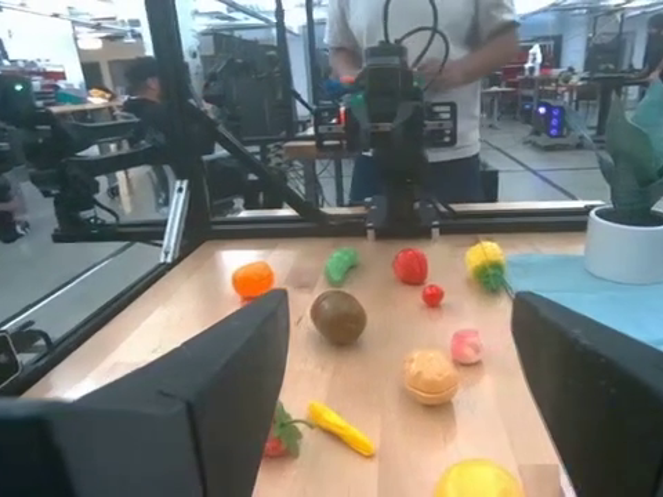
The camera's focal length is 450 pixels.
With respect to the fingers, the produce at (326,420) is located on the left.
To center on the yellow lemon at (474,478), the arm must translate right.
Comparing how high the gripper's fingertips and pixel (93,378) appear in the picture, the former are higher.
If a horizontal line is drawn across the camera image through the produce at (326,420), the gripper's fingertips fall above it.
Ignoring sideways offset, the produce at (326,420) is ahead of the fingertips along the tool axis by 0.179 m.
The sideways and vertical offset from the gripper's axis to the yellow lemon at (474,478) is 0.052 m right and 0.151 m down.
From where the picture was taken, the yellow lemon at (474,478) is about 0.246 m away.
